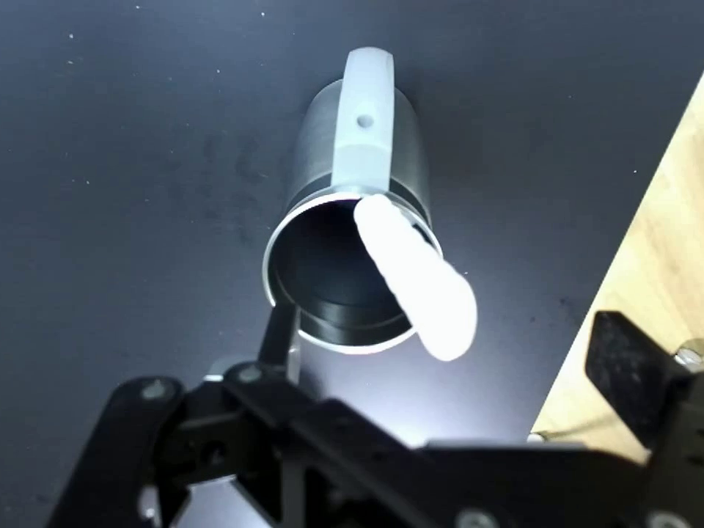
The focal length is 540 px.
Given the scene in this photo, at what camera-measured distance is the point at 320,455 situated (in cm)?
8.6

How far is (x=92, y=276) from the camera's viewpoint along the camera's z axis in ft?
1.708

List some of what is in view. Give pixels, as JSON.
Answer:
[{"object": "white stick", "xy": [415, 274]}]

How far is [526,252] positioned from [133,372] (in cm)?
42.5

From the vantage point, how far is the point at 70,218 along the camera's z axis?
0.490 metres

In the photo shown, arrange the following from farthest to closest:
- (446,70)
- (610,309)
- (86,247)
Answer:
(610,309)
(86,247)
(446,70)

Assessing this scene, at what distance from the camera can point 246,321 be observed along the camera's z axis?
543 mm

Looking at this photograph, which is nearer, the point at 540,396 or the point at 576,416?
the point at 540,396

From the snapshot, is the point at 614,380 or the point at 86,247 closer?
the point at 614,380

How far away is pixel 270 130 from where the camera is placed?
0.447 m

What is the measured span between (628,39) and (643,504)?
425 millimetres

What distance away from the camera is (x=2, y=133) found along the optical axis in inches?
17.84

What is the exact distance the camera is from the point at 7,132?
0.452 metres

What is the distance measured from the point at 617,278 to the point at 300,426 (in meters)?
1.442

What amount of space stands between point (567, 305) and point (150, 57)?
1.410 ft

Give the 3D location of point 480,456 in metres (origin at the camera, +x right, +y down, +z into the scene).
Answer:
(0.023, 0.034, 0.095)

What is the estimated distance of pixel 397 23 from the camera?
0.406 m

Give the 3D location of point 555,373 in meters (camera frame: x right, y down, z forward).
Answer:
(0.212, 0.115, 0.565)
